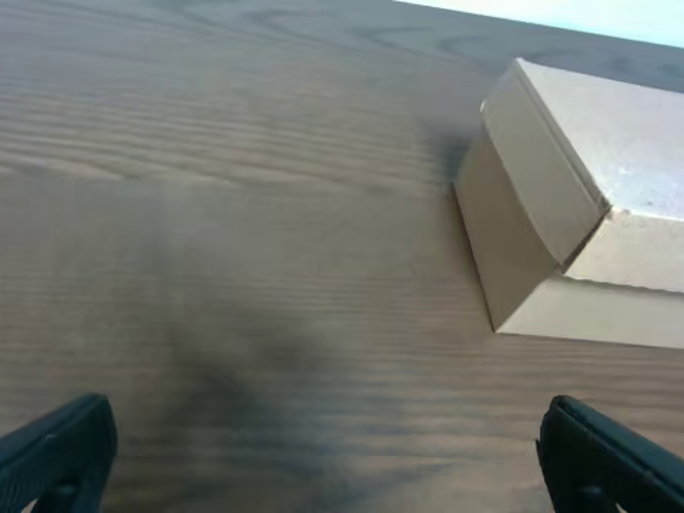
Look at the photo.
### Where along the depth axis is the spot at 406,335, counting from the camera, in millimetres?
260 millimetres

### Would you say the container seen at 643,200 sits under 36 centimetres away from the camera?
yes

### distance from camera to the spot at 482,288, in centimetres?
29.6 centimetres

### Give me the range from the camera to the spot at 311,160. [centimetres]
33.8 centimetres

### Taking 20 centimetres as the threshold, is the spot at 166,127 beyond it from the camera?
yes

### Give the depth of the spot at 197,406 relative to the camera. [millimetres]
210 millimetres

